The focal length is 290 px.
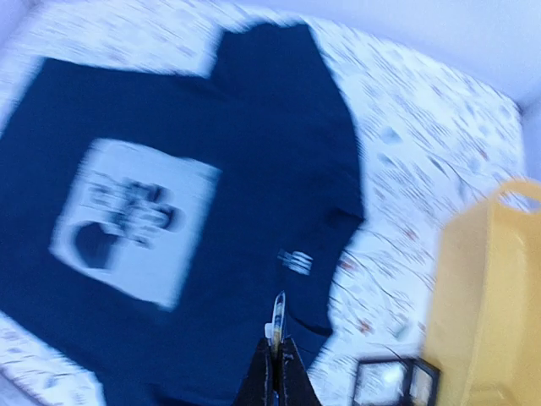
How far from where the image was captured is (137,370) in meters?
0.278

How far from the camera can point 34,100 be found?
1.236 feet

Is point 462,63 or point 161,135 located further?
point 462,63

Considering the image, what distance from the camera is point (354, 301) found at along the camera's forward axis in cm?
30.7

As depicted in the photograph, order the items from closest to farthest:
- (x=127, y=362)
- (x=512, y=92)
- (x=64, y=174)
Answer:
(x=127, y=362), (x=64, y=174), (x=512, y=92)

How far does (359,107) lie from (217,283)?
0.975 feet

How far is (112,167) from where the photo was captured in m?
0.350

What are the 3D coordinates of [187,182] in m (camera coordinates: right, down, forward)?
(-0.104, -0.024, 0.343)

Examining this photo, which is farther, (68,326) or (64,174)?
(64,174)

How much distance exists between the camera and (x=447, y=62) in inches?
16.71

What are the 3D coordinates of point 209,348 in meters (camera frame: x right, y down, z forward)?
(-0.070, 0.165, 0.289)

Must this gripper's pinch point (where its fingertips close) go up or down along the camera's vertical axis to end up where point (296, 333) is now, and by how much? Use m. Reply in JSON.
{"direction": "down", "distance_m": 0.093}

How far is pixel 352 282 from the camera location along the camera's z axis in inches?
12.34

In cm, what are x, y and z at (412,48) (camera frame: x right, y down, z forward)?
(25.0, -27.3, 42.3)

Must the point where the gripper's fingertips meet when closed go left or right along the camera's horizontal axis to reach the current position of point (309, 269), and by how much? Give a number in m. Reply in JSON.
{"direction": "right", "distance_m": 0.041}

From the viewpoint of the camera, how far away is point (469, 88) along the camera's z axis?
398 millimetres

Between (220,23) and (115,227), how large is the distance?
0.371 m

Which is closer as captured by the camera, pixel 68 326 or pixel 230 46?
pixel 68 326

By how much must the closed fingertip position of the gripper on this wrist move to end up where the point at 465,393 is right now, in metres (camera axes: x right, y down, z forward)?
(0.177, 0.125, 0.089)

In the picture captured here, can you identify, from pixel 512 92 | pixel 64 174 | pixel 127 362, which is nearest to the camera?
pixel 127 362

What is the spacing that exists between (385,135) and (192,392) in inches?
16.01

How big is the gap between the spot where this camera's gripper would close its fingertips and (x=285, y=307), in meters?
0.220

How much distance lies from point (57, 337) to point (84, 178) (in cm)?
22.5

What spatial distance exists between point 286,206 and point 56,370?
1.291 feet

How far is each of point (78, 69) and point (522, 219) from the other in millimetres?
754

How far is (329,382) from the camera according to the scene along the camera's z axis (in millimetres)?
280

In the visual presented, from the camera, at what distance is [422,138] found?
36.6cm
